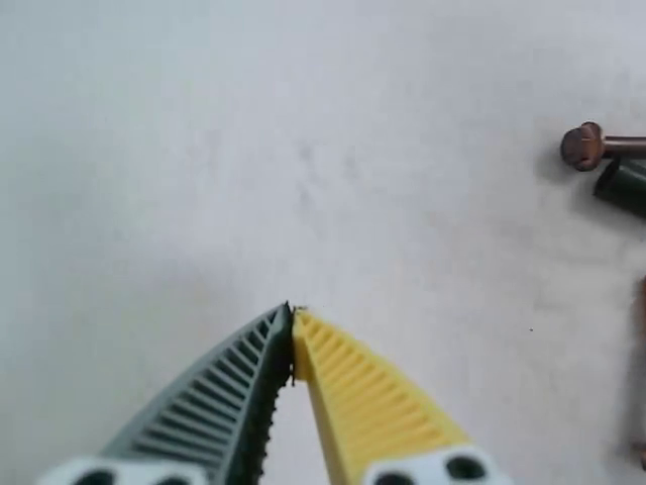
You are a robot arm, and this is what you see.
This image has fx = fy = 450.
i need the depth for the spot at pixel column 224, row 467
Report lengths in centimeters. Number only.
7.8
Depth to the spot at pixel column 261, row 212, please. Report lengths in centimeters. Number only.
20.9
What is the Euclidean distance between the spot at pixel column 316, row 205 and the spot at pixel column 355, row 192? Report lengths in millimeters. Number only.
20
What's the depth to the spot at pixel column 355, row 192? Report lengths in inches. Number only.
8.4
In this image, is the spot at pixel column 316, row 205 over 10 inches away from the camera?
no
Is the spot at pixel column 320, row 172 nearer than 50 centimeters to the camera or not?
yes
